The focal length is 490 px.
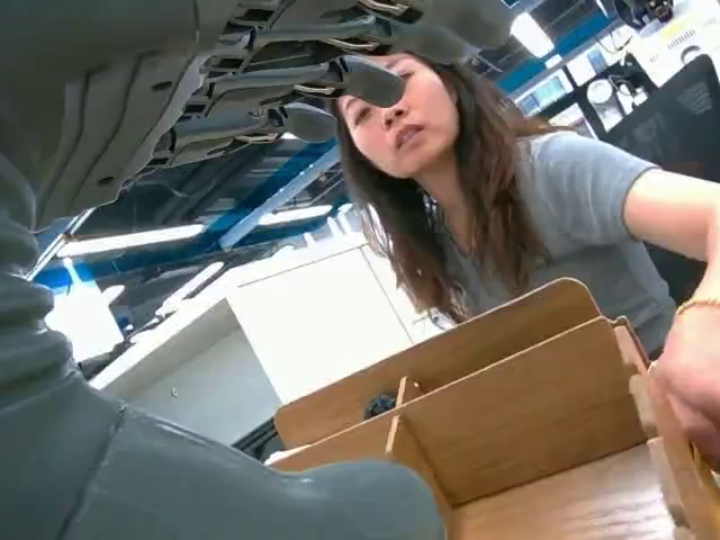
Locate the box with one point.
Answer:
(497, 417)

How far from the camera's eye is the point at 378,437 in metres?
0.207

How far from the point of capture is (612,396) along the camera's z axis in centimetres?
17.1

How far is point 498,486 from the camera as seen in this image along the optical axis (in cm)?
19.7

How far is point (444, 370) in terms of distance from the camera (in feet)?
0.712

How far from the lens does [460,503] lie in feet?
0.678

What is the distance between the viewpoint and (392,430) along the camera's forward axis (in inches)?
7.89
